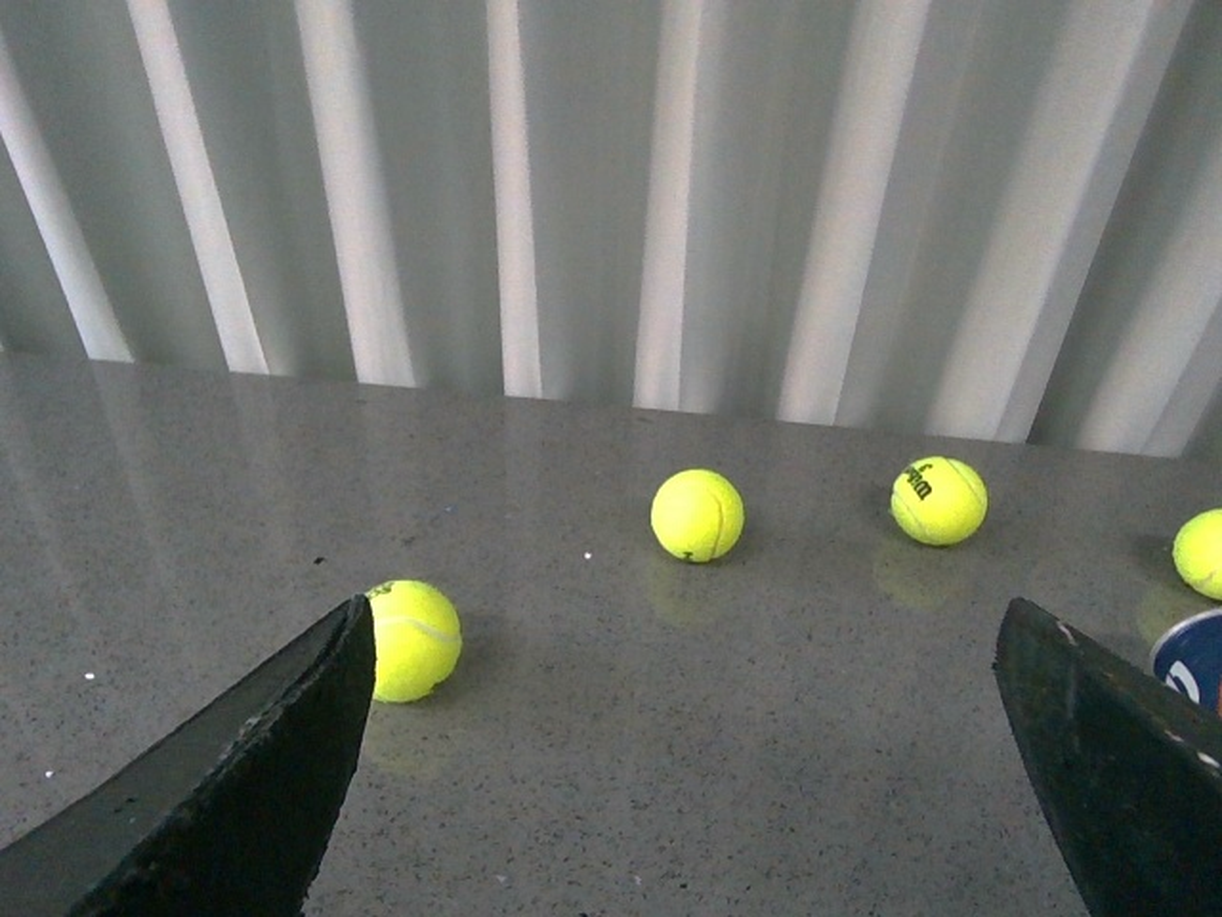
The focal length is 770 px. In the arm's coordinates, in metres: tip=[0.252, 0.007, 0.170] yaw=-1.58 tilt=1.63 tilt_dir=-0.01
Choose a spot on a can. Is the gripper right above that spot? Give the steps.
Can: pixel (1188, 661)
Where the gripper would land: below the image
Gap right in the image ≈ 0.290 m
Gap up in the image ≈ 0.220 m
Image right, in the arm's axes = (cos(yaw), sin(yaw)) = (cos(-1.58), sin(-1.58)) = (-0.009, -1.000)
Image up, in the arm's axes = (-sin(yaw), cos(yaw)) = (1.000, -0.009)
Move = gap right × image right + gap up × image up = 0.290 × (-0.009, -1.000) + 0.220 × (1.000, -0.009) = (0.217, -0.292) m
Target = tip + move = (0.252, 0.007) + (0.217, -0.292) = (0.469, -0.285) m
Length of the move = √(0.217² + (-0.292)²) = 0.364 m
Lined up (within 0.02 m)? 0.364 ≥ 0.02, so no
